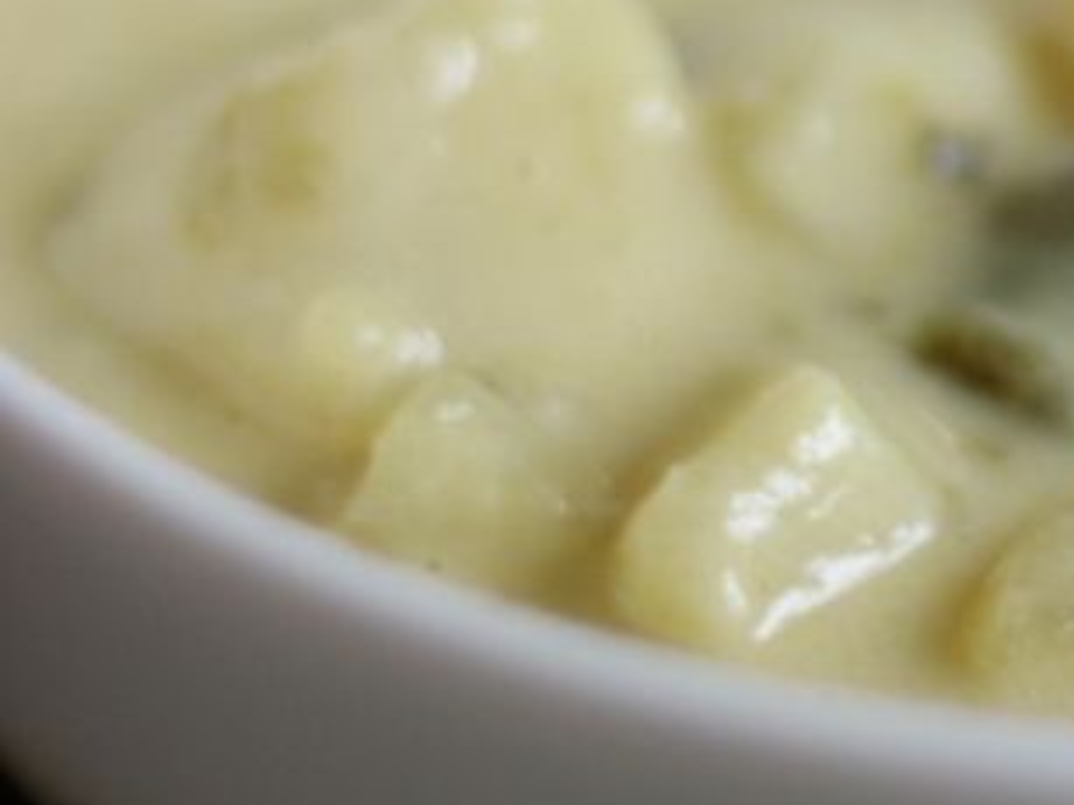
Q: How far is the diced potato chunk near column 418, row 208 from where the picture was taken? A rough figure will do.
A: I'd estimate 42 cm.
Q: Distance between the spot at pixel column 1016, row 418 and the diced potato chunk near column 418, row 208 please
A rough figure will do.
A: Roughly 3 cm.
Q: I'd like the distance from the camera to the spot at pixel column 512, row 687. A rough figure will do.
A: The depth is 36 cm.
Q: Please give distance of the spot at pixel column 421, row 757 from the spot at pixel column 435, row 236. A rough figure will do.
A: approx 6 cm
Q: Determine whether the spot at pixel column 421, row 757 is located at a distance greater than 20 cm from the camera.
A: yep
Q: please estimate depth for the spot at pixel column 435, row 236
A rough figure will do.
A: Somewhere near 42 cm.
